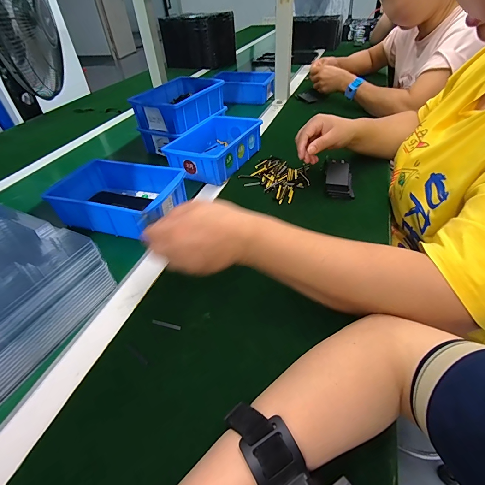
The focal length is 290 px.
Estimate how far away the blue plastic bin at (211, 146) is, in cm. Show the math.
Opposite edges: (184, 171), (261, 120)
Actual size ~ 19.3 cm
Size in the image = sqrt((261 - 184)**2 + (171 - 120)**2) = 92 px
Distance = focal length * actual size / size in the image = 290 * 19.3 / 92 = 60.8 cm
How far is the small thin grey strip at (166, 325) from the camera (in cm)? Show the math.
Opposite edges: (151, 321), (181, 329)
Actual size ~ 3.5 cm
Size in the image = sqrt((181 - 151)**2 + (329 - 321)**2) = 31 px
Distance = focal length * actual size / size in the image = 290 * 3.5 / 31 = 32.7 cm
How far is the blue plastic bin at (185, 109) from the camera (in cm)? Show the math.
Opposite edges: (137, 122), (223, 84)
Actual size ~ 21.6 cm
Size in the image = sqrt((223 - 137)**2 + (122 - 84)**2) = 94 px
Distance = focal length * actual size / size in the image = 290 * 21.6 / 94 = 66.6 cm
